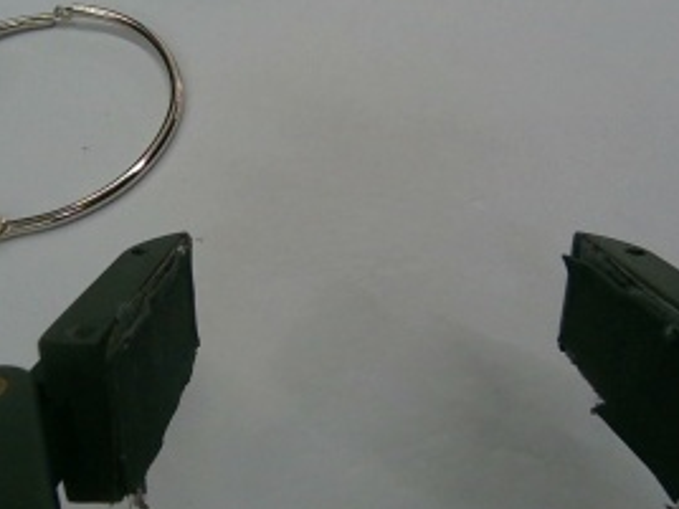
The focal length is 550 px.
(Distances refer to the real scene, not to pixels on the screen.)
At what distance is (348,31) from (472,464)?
0.133 m

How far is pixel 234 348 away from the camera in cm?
12.8

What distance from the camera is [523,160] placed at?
0.151m

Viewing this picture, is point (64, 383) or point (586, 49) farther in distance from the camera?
point (586, 49)

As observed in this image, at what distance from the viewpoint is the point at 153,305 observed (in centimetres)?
7.3

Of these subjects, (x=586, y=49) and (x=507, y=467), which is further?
(x=586, y=49)

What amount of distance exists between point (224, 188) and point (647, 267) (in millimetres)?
103

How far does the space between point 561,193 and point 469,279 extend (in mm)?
37

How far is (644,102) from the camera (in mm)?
160

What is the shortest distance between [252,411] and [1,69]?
0.454ft

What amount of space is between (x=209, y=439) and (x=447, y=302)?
0.062 metres

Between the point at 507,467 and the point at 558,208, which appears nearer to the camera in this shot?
the point at 507,467

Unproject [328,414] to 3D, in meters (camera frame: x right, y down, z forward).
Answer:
(-0.003, 0.035, 0.121)

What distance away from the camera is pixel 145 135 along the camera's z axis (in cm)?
15.7

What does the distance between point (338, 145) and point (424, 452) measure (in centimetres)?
8.3

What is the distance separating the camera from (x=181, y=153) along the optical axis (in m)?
0.154

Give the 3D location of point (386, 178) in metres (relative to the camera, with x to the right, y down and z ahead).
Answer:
(0.013, -0.021, 0.149)

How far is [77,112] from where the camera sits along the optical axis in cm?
16.2

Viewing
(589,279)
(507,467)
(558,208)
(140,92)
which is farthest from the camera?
(140,92)

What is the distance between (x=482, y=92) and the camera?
163 millimetres

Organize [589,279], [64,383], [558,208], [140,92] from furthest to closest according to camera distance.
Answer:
1. [140,92]
2. [558,208]
3. [589,279]
4. [64,383]

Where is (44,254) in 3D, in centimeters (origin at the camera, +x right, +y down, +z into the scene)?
(-7.6, 0.0, 14.0)

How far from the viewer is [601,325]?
0.084 m
